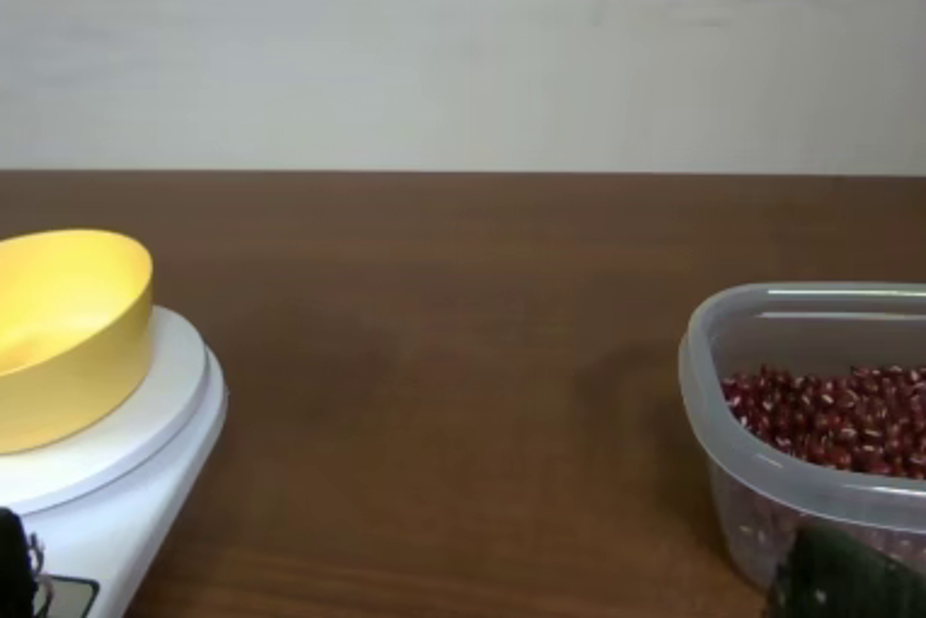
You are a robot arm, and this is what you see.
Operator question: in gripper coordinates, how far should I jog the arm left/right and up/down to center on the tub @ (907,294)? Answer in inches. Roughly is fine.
8 inches right, 3 inches down
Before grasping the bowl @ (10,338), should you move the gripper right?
no
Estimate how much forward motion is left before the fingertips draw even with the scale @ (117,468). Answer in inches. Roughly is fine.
7 inches
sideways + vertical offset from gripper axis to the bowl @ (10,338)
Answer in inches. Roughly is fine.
8 inches left, 5 inches down
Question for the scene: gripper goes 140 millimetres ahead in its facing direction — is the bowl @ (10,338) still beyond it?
yes
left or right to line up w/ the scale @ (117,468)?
left
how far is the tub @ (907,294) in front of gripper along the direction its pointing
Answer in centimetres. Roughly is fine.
21 centimetres
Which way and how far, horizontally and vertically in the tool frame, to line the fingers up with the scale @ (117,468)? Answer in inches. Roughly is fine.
5 inches left, 5 inches down
